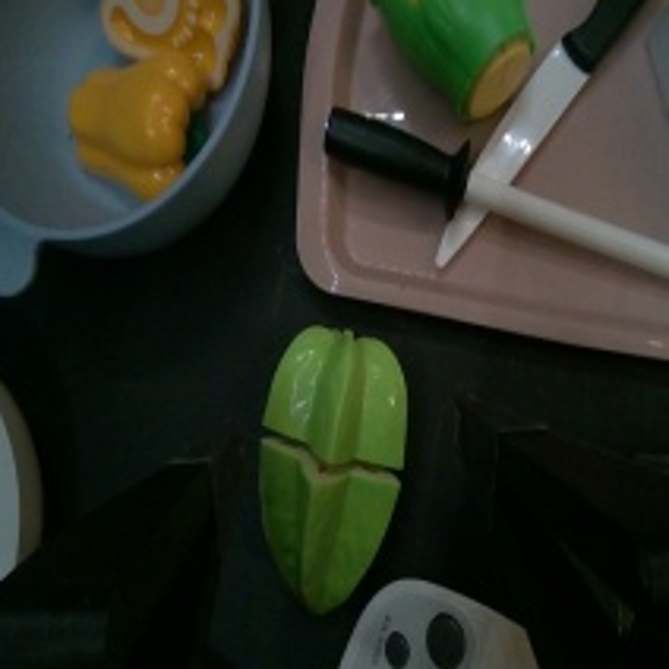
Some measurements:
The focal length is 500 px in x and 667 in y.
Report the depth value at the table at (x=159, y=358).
Approximately 20.6cm.
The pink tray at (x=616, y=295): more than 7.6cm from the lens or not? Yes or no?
Yes.
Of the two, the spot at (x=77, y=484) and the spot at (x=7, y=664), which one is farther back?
The spot at (x=77, y=484).
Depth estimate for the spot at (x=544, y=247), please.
Approximately 19.0cm.
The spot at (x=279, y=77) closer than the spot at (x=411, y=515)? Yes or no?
No.
